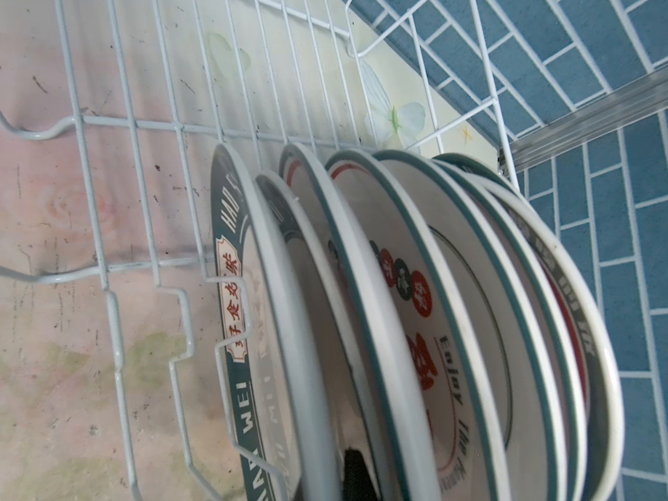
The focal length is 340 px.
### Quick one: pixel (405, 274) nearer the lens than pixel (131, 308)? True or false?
true

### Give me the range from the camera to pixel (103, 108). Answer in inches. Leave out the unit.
8.5

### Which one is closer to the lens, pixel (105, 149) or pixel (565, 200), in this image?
pixel (105, 149)

